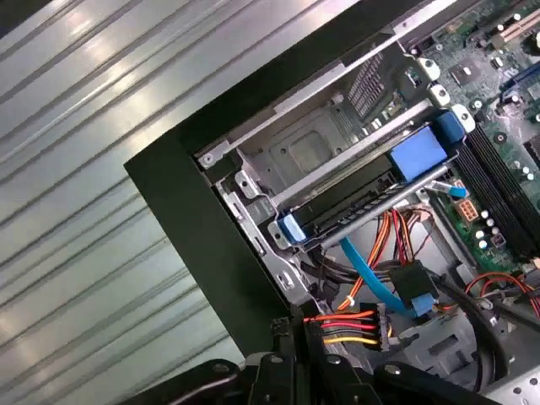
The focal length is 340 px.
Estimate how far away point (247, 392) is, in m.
0.105
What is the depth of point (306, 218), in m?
0.197
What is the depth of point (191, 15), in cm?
36.0
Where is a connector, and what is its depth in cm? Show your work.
Location: (466, 208)
Edge pixels: (461, 202), (473, 220)
Apparent size = sqrt((473 - 461)^2 + (220 - 202)^2) = 22 px
Real size: about 2.0 cm
Depth = focal length * real size / apparent size = 340 * 2.0 / 22 = 30.9 cm
